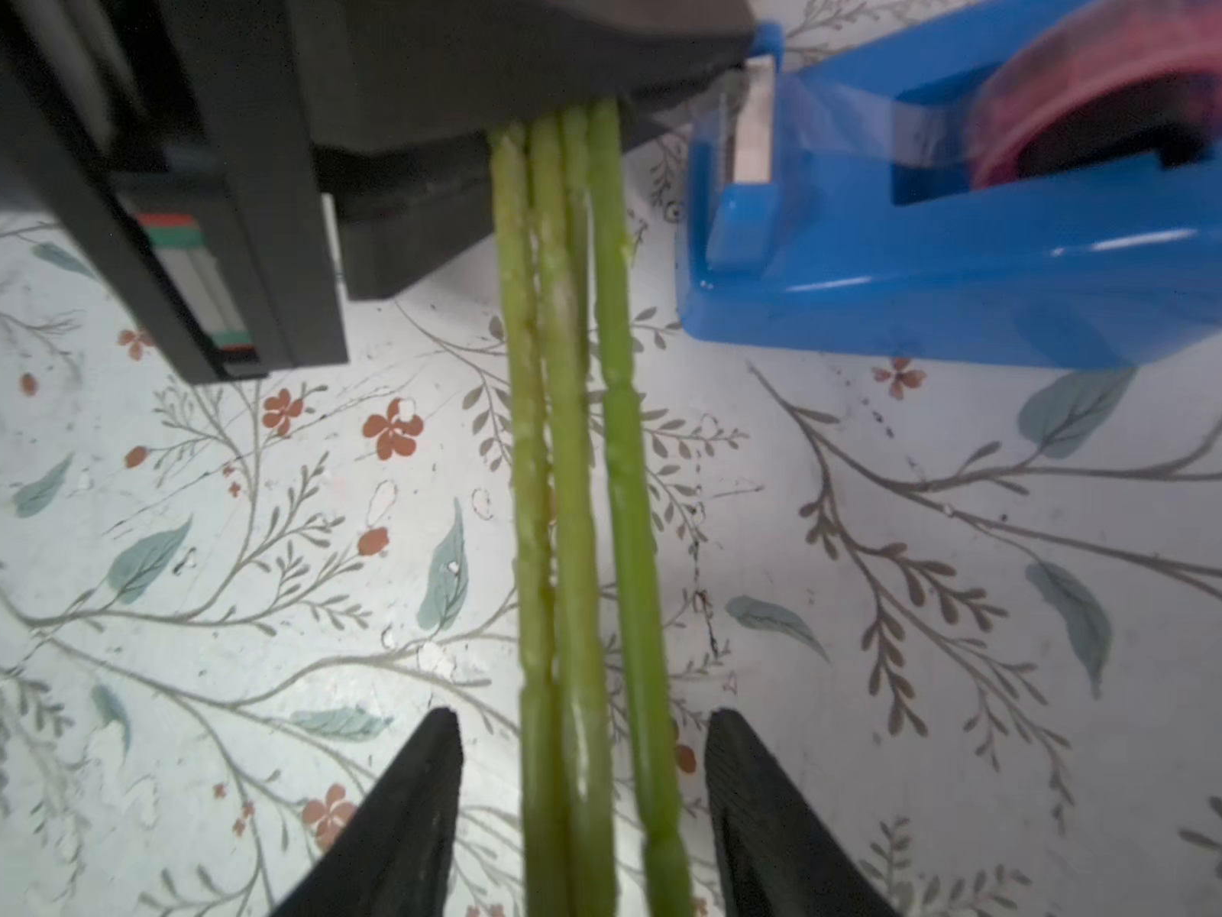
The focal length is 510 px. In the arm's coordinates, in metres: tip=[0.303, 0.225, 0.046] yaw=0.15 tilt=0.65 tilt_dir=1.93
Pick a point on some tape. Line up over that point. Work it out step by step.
Tape: pixel (1126, 86)
Going straight down, the gripper lands at: (587, 741)
Error right in the picture ≈ 0.085 m
Error up in the picture ≈ 0.097 m
Picture right, in the arm's axes = (cos(yaw), sin(yaw)) = (cos(0.15), sin(0.15)) = (0.989, 0.149)
Picture up, in the arm's axes = (-sin(yaw), cos(yaw)) = (-0.149, 0.989)
Move = error right × picture right + error up × picture up = 0.085 × (0.989, 0.149) + 0.097 × (-0.149, 0.989) = (0.070, 0.109) m
Goal = tip + move = (0.303, 0.225) + (0.070, 0.109) = (0.373, 0.334) m
Distance to move = √(0.070² + 0.109²) = 0.130 m
Lined up already (within 0.02 m)? 0.130 ≥ 0.02, so no
